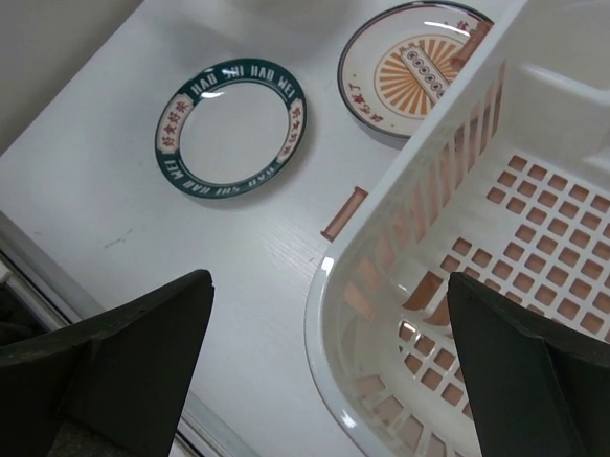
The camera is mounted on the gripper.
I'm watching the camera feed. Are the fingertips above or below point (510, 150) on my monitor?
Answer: below
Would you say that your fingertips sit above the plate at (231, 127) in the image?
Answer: no
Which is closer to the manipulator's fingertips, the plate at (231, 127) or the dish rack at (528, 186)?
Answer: dish rack
